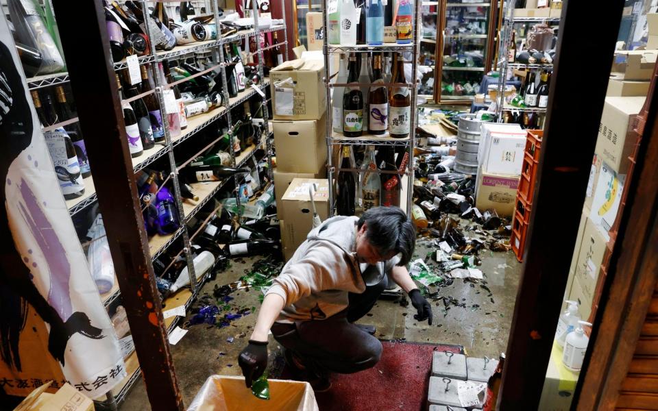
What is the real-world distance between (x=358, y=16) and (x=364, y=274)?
1.45 metres

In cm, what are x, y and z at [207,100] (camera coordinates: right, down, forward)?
(-90, -78, 329)

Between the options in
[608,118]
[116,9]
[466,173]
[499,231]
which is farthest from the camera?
[466,173]

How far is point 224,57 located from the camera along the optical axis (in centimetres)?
362

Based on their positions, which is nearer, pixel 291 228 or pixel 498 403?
pixel 498 403

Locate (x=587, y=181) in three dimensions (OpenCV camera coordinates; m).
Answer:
(0.38, -0.03, 0.65)

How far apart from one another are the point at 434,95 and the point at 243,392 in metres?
7.16

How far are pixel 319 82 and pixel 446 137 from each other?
10.4 feet

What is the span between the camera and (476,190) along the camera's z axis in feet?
13.5

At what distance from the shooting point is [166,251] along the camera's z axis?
118 inches

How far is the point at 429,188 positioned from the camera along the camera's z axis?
4.42m

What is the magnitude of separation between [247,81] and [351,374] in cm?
277

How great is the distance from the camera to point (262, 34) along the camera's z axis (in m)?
4.48

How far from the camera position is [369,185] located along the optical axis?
303 cm

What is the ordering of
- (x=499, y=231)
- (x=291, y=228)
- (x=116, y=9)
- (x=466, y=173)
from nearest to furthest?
(x=116, y=9)
(x=291, y=228)
(x=499, y=231)
(x=466, y=173)

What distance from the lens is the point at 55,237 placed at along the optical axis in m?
1.32

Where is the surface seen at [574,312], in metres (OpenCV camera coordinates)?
(0.97, 0.42, 1.75)

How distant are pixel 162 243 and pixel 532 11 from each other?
4083mm

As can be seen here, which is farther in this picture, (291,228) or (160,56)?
(291,228)

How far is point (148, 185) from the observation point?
8.52ft

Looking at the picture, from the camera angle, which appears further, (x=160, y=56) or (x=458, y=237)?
(x=458, y=237)

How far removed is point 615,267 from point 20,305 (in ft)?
5.16

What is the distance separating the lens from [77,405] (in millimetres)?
1407
